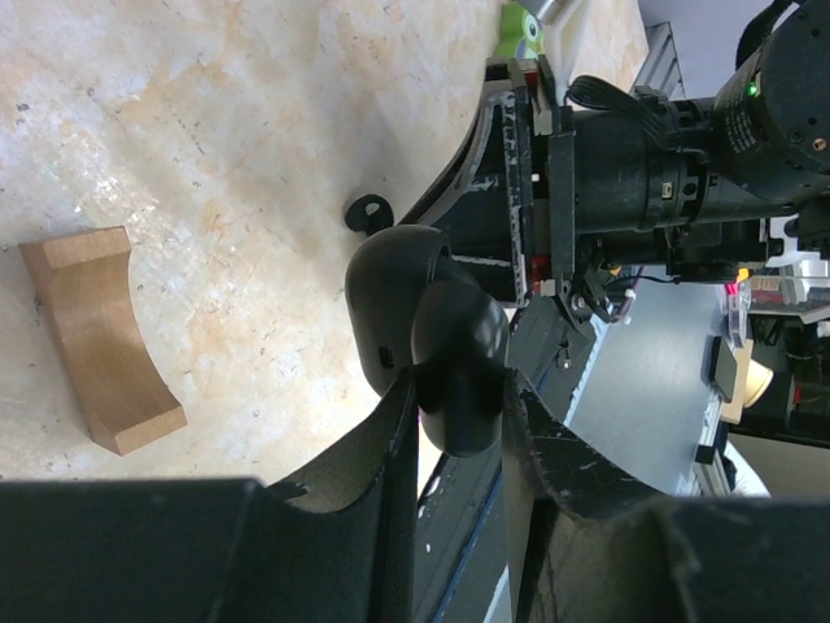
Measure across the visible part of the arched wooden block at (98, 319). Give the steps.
Actual size ≈ 7.4 cm
Opposite edges: (72, 236), (139, 447)
Size in pixels = √((139 - 72)² + (447 - 236)²) = 221 px
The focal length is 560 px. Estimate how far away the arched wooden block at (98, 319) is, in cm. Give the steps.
Depth = focal length · actual size / size in pixels = 560 · 7.4 / 221 = 18.8 cm
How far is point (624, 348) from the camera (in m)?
0.598
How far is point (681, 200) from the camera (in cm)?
24.4
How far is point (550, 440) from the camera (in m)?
0.097
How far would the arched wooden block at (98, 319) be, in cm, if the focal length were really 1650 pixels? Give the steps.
Depth = focal length · actual size / size in pixels = 1650 · 7.4 / 221 = 55.2 cm
